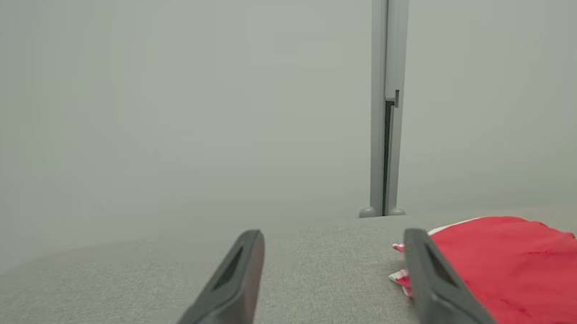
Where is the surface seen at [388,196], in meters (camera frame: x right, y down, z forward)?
(0.233, 0.081, 0.806)

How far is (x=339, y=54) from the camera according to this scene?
729 mm

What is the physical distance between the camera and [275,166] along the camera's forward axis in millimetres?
797

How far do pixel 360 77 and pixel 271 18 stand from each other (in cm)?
20.0

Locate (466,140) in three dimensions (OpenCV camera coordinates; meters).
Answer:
(0.391, -0.052, 0.748)

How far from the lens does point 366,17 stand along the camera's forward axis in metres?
0.709

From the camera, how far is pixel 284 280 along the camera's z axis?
340 mm

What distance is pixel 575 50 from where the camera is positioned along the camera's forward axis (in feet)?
2.233

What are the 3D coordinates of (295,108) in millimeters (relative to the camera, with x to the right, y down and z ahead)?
(17, -109, 761)

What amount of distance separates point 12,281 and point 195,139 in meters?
0.416

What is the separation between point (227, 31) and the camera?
72.2 cm

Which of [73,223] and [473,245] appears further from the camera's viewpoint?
[73,223]

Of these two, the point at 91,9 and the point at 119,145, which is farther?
the point at 119,145

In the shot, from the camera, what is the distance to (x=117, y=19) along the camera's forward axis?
72.1cm

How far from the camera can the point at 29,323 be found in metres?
0.334

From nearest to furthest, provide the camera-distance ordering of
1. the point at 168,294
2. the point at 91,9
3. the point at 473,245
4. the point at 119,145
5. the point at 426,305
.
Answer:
the point at 426,305 < the point at 473,245 < the point at 168,294 < the point at 91,9 < the point at 119,145

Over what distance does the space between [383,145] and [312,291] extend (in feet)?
1.717

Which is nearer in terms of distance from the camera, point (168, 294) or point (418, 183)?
point (168, 294)

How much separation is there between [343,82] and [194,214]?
0.441m

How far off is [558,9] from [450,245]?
2.153 feet

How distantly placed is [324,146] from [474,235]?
500 mm

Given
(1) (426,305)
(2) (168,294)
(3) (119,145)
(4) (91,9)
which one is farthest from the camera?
(3) (119,145)

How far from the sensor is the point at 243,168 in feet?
2.623
